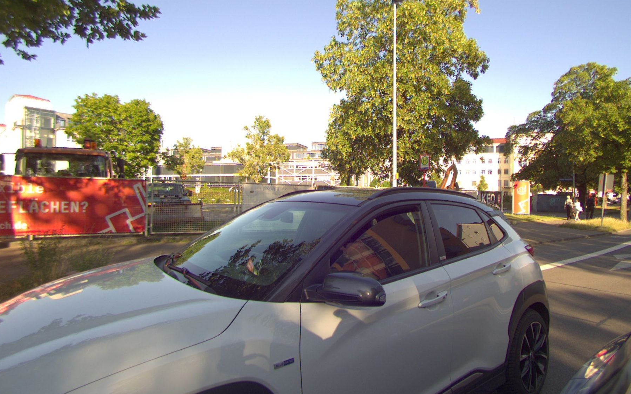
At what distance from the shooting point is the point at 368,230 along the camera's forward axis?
12.1 feet

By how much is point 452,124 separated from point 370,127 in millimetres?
4619

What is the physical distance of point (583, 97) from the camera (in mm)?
20506

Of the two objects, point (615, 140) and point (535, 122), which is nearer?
point (615, 140)

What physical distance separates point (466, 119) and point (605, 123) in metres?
10.6

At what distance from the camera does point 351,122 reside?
52.5 ft

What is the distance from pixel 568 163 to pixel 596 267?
3153 cm

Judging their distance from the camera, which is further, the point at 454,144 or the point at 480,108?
the point at 454,144

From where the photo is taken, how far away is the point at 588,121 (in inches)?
834

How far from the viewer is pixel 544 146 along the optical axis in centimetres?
4110

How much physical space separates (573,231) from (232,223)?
1848cm

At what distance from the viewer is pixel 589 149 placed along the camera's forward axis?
2245 cm

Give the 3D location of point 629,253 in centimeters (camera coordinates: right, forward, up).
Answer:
(889, 984, -155)

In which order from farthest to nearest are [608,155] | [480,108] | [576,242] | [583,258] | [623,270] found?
[608,155] > [480,108] > [576,242] > [583,258] > [623,270]

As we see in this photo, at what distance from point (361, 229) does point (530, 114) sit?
143ft

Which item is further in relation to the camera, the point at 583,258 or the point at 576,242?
the point at 576,242

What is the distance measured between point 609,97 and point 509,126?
18.4m

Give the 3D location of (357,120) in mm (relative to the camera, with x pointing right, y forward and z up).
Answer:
(1990, 16204, 3436)

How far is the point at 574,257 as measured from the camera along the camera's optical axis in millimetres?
9209

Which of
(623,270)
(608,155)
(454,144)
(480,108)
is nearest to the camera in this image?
(623,270)

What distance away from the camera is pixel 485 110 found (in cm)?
1515

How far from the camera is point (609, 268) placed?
7676 millimetres

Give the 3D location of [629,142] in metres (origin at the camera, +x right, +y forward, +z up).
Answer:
(18.96, 20.93, 3.16)
